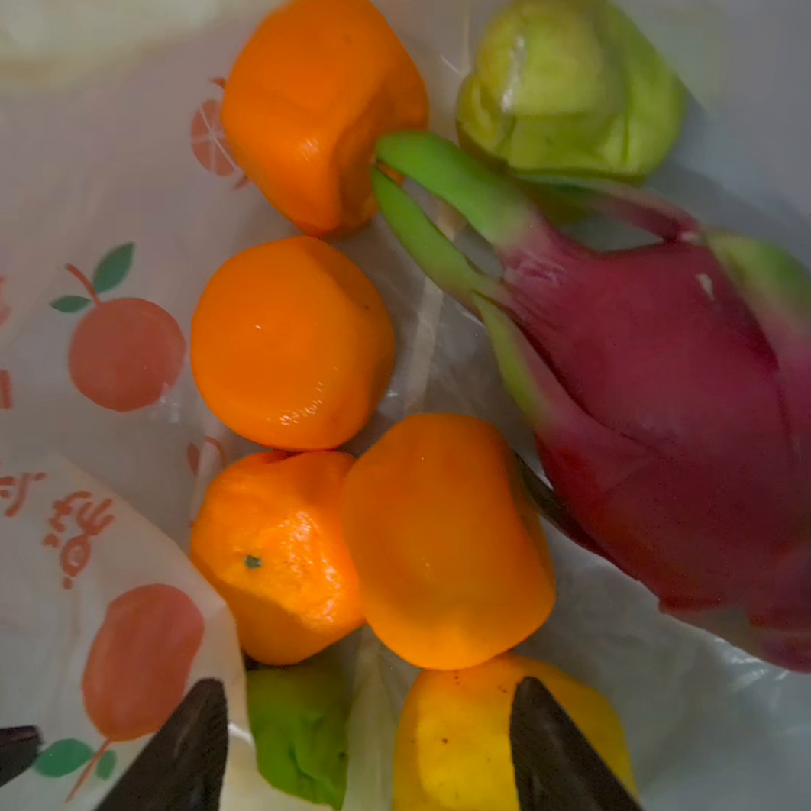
**Question:** If this photo were printed and then turned round through a half circle, which side would the pink dragon fruit at (738, 449) be on, right or left?
**Answer:** Left

**Question:** If this photo were rotated 90 degrees counterclockwise, would the pink dragon fruit at (738, 449) be above or below the orange at (443, 531)?
**Answer:** Above

